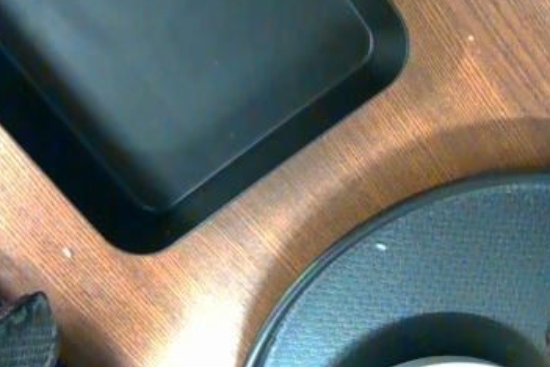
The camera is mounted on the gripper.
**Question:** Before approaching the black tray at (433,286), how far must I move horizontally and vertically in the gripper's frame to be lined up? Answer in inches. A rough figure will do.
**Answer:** 3 in right, 6 in down.

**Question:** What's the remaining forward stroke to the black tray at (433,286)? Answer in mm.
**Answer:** 181 mm.

